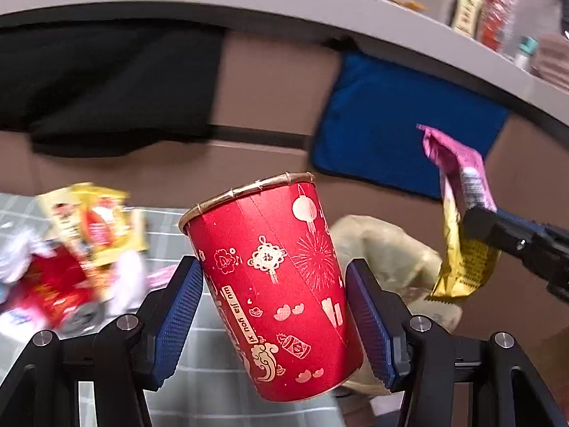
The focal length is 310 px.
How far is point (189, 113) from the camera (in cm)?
35.6
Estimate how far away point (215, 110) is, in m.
0.393
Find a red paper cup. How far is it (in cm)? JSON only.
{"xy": [272, 283], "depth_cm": 9.5}
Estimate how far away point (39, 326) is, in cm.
20.9
